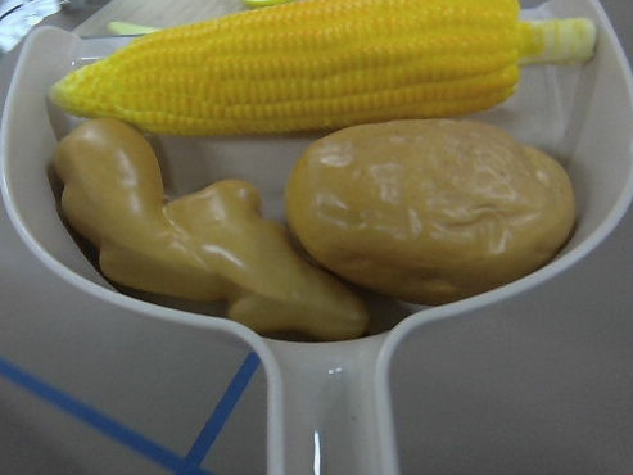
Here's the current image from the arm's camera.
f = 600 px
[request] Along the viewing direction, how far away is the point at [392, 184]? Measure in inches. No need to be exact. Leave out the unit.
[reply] 7
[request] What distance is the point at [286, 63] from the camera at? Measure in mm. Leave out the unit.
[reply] 188
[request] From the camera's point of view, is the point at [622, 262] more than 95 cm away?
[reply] no
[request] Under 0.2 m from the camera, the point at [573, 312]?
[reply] no
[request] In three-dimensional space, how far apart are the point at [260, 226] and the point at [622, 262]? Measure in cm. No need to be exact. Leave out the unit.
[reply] 34
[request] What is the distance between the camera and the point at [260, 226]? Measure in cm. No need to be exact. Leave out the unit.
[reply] 18
